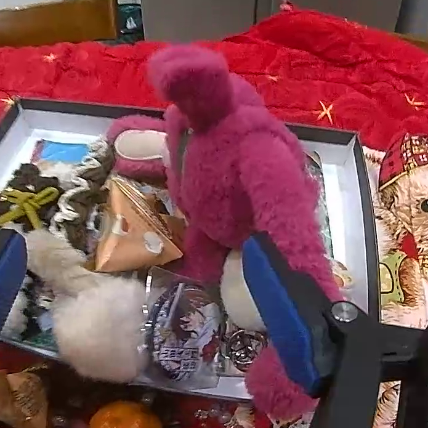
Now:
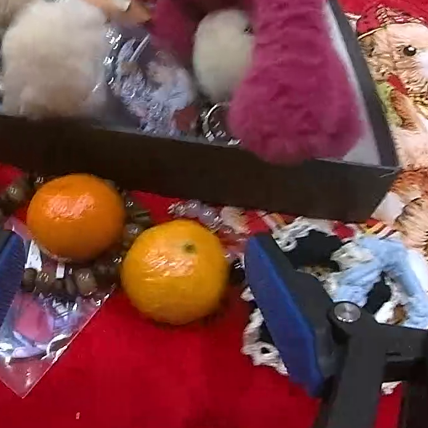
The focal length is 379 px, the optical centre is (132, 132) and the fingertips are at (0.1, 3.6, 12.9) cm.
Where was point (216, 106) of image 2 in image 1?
[238, 330]
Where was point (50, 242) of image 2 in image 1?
out of view
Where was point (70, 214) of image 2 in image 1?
out of view
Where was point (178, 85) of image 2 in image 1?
[205, 324]
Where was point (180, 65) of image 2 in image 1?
[208, 301]
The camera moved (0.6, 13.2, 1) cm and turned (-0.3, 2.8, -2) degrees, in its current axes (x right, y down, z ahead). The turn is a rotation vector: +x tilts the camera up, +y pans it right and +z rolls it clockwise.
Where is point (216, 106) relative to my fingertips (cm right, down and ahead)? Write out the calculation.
In image 1: (238, 330)
Lens distortion: too large to triangulate
Estimated depth ≈ 19.0 cm
Right of the camera = (x − centre x) × depth / focal length = (216 − 132) × 19.0 / 379 = 4.2 cm
Down from the camera = (y − centre y) × depth / focal length = (106 − 132) × 19.0 / 379 = -1.3 cm
From the fingertips = (right, down, depth) − fingertips = (4.2, -1.3, 19.0) − (0.1, 3.6, 12.9) = (4.1, -4.9, 6.1) cm
Between the fingers? no
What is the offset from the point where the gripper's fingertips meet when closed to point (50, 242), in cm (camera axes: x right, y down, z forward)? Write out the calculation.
In image 1: out of view, so can't triangulate
Estimated depth ≈ 14.1 cm
Right of the camera ≈ -3.2 cm
Down from the camera ≈ 4.3 cm
From the fingertips = (right, down, depth) − fingertips = (-3.2, 4.3, 14.1) − (0.1, 3.6, 12.9) = (-3.3, 0.7, 1.2) cm
Between the fingers? maybe
